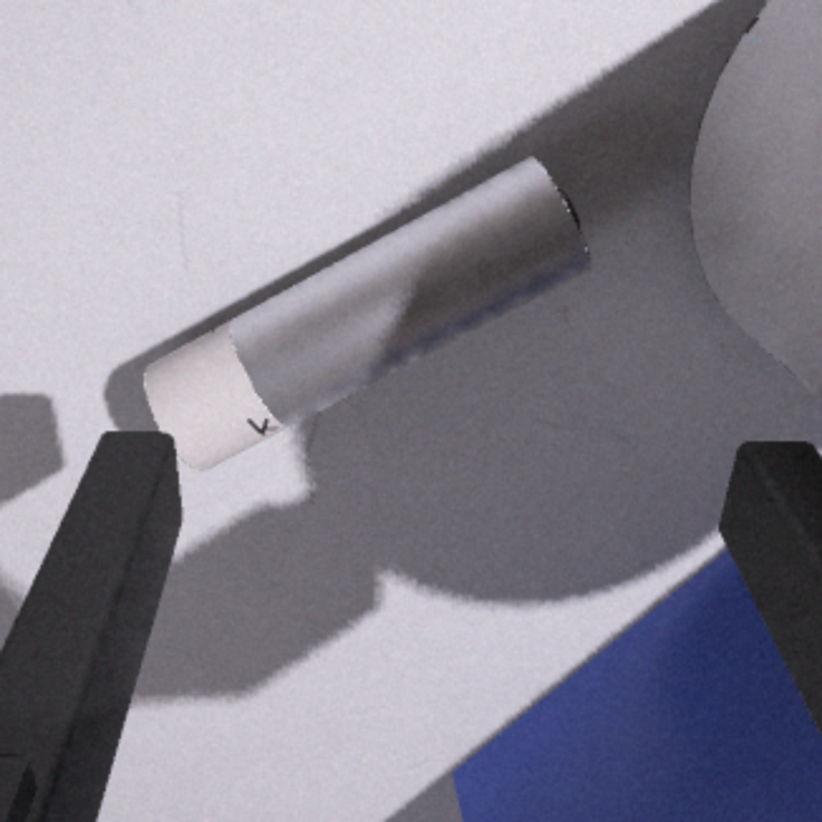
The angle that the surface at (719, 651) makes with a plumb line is 0 degrees.
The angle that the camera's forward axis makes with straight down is 32 degrees.
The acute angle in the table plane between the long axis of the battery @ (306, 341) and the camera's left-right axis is 27 degrees.
